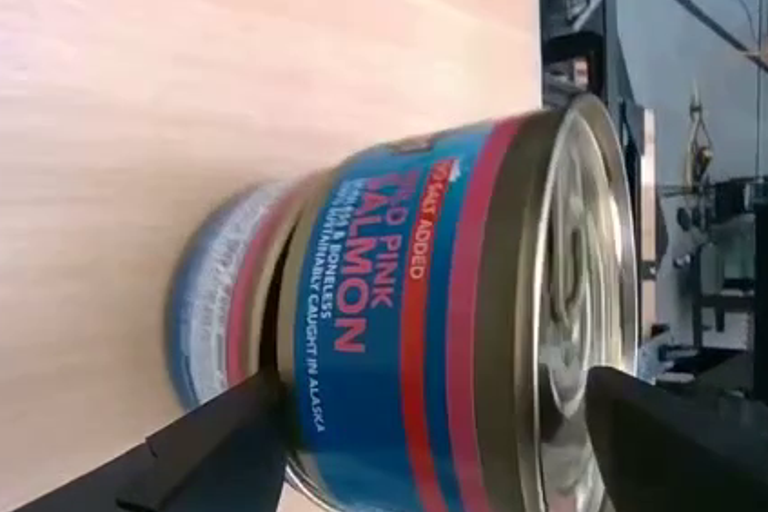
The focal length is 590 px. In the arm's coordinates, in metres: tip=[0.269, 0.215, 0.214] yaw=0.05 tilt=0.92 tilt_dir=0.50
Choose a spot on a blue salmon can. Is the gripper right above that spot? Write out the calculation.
Blue salmon can: pixel (458, 293)
Spot straight below the gripper: (434, 399)
Gap right in the image: about -0.016 m (measured in the arm's xy plane; from this camera angle, the point appears right of the landing spot)
Gap up in the image: about 0.019 m
Image right, in the arm's axes = (cos(yaw), sin(yaw)) = (cos(0.05), sin(0.05)) = (0.999, 0.050)
Image up, in the arm's axes = (-sin(yaw), cos(yaw)) = (-0.050, 0.999)
Move = gap right * image right + gap up * image up = -0.016 * (0.999, 0.050) + 0.019 * (-0.050, 0.999) = (-0.017, 0.018) m
Goal = tip + move = (0.269, 0.215) + (-0.017, 0.018) = (0.252, 0.233) m
Distance to move = sqrt((-0.017)^2 + 0.018^2) = 0.025 m
Lined up (within 0.02 m)? 0.025 >= 0.02, so no
